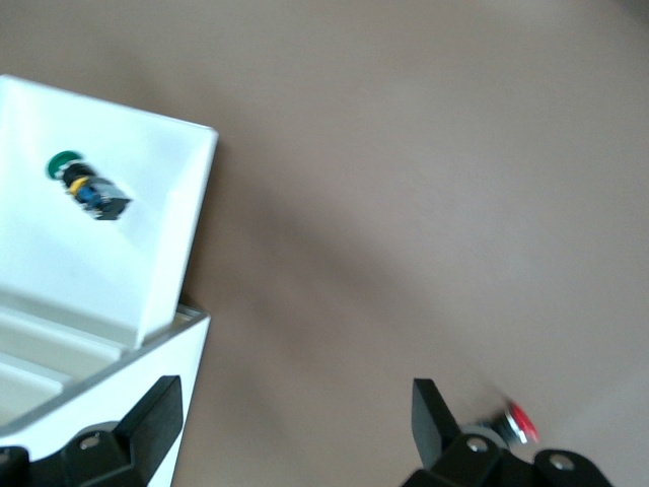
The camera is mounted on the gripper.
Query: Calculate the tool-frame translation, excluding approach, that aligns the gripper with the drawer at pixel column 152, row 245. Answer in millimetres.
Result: left by 179 millimetres, up by 29 millimetres
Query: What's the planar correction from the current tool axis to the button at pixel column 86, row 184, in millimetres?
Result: left by 230 millimetres, up by 94 millimetres
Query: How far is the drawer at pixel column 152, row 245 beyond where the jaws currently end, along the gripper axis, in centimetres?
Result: 27.4 centimetres
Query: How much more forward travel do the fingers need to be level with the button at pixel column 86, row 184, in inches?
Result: 9.6 inches
